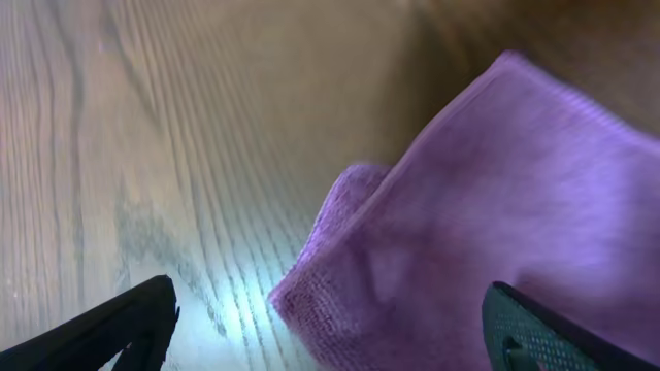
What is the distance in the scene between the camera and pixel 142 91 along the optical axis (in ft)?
0.819

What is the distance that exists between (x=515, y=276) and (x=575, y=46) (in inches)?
5.10

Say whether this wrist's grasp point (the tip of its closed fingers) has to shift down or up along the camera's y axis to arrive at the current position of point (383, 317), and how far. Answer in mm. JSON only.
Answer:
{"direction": "down", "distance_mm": 23}

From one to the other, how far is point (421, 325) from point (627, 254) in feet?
0.284

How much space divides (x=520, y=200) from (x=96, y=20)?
1.202ft

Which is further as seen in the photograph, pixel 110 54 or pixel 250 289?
pixel 110 54

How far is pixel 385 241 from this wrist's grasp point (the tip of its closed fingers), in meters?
0.054

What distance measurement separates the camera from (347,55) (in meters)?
0.214

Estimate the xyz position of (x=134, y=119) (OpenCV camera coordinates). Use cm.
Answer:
(-13.9, -4.7, 24.0)

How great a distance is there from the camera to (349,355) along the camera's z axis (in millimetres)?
142

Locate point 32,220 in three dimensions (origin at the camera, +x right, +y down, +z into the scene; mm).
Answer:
(-203, 25, 228)

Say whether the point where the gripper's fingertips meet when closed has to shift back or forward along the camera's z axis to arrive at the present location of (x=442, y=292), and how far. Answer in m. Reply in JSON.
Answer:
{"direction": "forward", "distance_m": 0.051}

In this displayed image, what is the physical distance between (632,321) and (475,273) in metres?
0.056

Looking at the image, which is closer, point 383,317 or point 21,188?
point 383,317

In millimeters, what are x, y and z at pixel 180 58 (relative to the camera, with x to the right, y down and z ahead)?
(-111, -95, 252)

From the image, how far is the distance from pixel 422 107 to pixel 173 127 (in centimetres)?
16.3

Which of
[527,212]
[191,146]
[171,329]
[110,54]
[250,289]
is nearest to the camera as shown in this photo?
[171,329]

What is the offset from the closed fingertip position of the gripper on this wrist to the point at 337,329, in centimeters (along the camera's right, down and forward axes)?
(0.5, 2.6, 4.6)

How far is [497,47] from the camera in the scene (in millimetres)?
189

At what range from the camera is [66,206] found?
225 millimetres

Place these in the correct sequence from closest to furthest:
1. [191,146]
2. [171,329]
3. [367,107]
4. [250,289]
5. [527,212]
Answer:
[171,329] → [527,212] → [250,289] → [367,107] → [191,146]

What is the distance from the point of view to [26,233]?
0.225m

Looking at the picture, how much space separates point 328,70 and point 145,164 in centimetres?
13.6

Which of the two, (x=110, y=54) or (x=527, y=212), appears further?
(x=110, y=54)

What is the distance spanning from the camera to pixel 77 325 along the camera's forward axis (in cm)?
6.5

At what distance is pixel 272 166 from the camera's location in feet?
0.647

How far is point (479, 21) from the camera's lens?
0.651 feet
